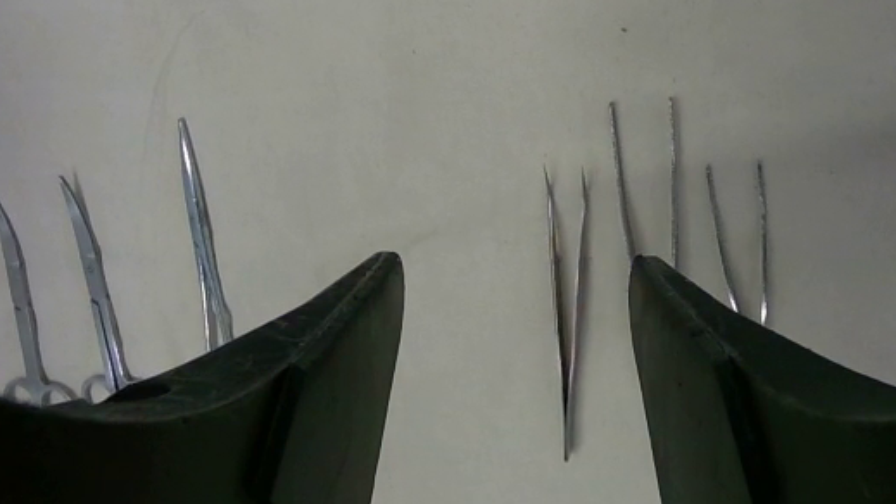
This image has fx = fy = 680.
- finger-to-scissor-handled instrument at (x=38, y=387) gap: 14 inches
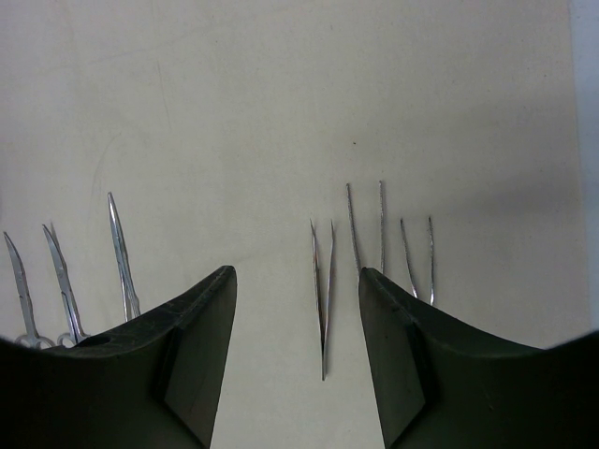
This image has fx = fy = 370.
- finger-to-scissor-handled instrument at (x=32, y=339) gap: 14 inches
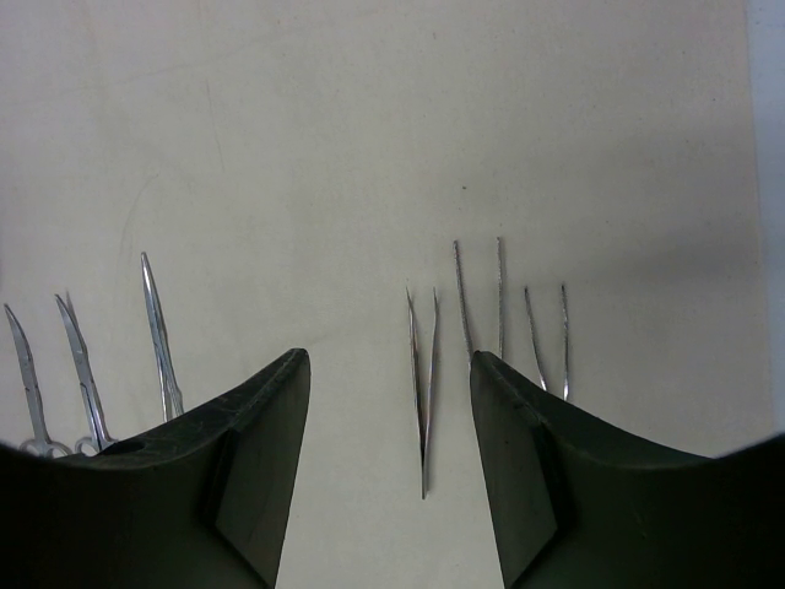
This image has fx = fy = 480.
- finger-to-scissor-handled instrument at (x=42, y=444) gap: 14 inches
